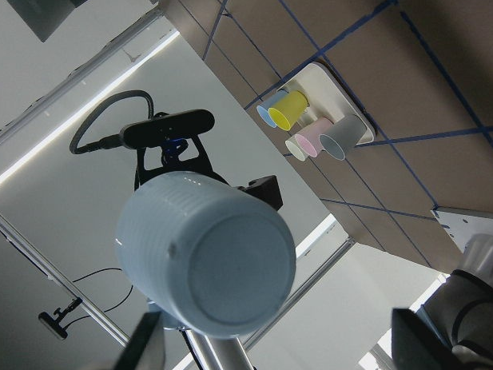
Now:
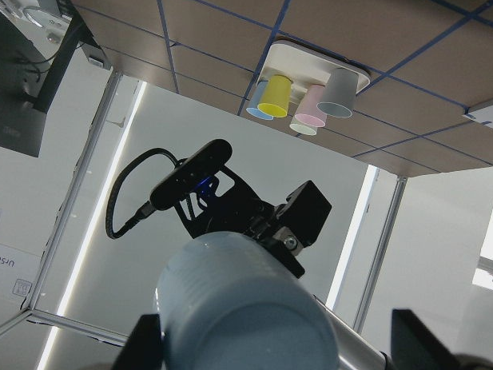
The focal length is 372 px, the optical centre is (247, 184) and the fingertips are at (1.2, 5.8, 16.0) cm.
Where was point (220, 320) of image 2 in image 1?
[219, 223]
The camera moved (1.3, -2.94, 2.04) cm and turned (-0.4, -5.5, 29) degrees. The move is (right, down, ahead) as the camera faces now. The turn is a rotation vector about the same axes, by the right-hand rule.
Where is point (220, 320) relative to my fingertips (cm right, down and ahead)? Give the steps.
Same point in image 1: (219, 223)
Lens distortion: small
Corrected for the turn = (219, 223) rotated by (0.4, 5.5, -29) degrees = (275, 220)
Disparity in y = 220 - 320 = -100 px
Pixels from centre = 220 - 184 = 36 px
Depth = (focal length * move down - pixels from centre * move ahead) / disparity = (372 * (-2.94) - 36 * 2.04) / (-100) = (-1093.68 - 73.44) / (-100) = -1167.12 / (-100) = 11.7 cm
Right of the camera = (x - centre x) * depth / focal length = (220 - 247) * 11.7 / 372 = -0.8 cm
Down from the camera = (y - centre y) * depth / focal length = (320 - 184) * 11.7 / 372 = 4.3 cm
From the fingertips = (right, down, depth) - fingertips = (-0.8, 4.3, 11.7) - (1.2, 5.8, 16.0) = (-2.0, -1.5, -4.3) cm
Between the fingers? no
